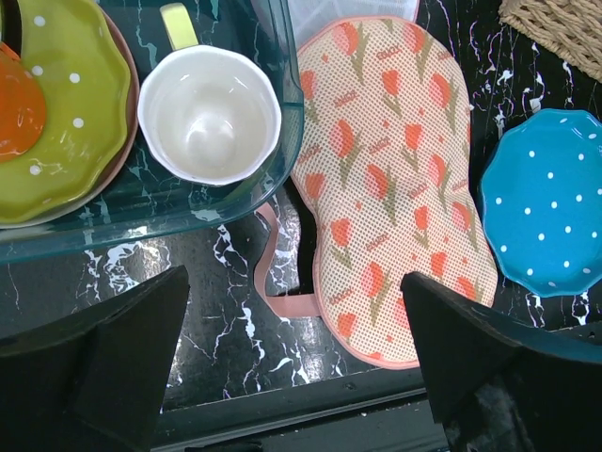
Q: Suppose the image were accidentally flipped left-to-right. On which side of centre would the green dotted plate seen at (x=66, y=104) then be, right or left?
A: right
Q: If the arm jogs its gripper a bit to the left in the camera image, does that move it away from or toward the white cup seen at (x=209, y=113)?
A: toward
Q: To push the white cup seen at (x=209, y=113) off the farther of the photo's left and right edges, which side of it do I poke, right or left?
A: left
